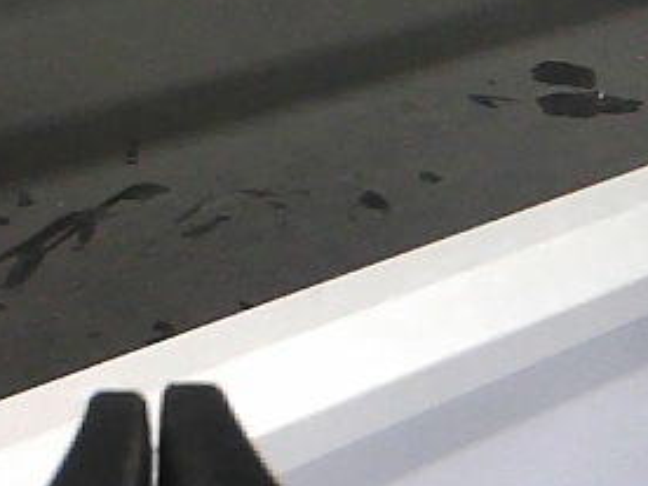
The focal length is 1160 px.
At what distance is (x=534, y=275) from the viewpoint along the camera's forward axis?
0.46m

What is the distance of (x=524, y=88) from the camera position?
0.71 meters

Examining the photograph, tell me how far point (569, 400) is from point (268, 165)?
0.21m

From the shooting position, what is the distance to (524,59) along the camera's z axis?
2.514ft

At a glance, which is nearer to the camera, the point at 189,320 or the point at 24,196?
the point at 189,320

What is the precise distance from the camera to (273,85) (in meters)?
0.74

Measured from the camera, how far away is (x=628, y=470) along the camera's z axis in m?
0.53

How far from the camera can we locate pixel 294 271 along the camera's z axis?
20.08 inches

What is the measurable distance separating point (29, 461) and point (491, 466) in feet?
0.64

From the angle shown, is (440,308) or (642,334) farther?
(642,334)

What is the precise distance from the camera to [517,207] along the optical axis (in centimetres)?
56.4

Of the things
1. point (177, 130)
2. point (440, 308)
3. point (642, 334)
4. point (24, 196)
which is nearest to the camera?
point (440, 308)

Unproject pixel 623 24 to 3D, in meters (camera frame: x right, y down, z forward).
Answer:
(0.201, -0.150, 0.823)

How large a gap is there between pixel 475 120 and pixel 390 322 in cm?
26.6

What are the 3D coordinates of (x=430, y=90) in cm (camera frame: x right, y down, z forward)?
(6.5, -9.3, 72.0)

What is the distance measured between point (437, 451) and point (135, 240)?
175 millimetres

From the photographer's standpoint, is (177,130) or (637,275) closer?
(637,275)

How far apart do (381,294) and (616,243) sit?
0.11m

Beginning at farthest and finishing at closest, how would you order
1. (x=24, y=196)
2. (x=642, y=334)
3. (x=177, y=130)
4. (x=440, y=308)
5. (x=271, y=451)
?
1. (x=177, y=130)
2. (x=24, y=196)
3. (x=642, y=334)
4. (x=440, y=308)
5. (x=271, y=451)

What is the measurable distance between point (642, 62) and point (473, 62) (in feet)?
0.33

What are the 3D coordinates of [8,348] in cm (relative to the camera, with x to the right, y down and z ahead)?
(-12.6, 4.3, 45.5)

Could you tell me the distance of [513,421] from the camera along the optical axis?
0.47 meters

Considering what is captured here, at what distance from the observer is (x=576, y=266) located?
1.552ft
